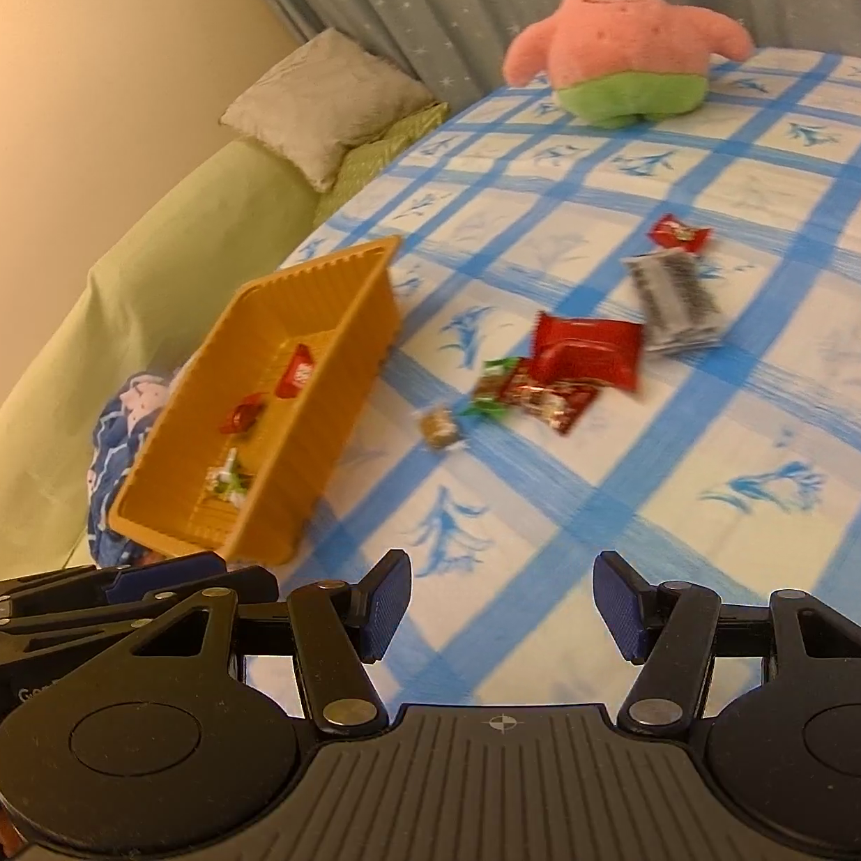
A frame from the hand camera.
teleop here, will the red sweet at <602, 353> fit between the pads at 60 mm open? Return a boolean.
True
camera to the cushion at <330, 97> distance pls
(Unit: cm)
About 107.7 cm.
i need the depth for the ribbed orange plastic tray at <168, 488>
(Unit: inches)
About 15.0 in.
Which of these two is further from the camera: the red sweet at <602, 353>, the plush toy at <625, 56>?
The plush toy.
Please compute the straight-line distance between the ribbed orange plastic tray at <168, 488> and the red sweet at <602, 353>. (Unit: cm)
About 36.8 cm.
